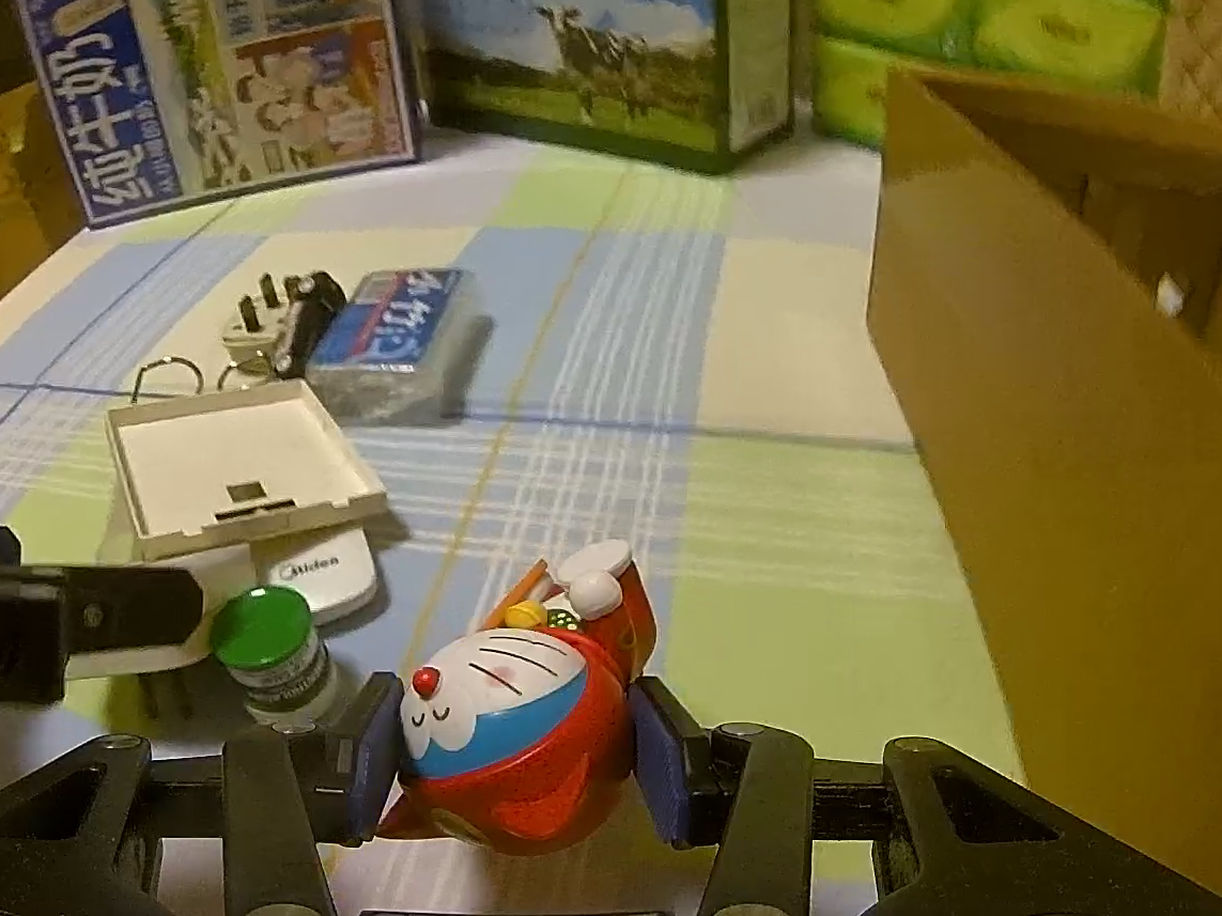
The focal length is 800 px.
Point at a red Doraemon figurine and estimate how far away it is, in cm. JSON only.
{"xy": [514, 720], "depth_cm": 11.7}
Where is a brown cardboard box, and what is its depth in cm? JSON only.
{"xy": [1156, 493], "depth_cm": 12.0}
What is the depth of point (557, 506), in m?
0.28
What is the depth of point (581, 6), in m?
0.46
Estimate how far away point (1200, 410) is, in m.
0.10
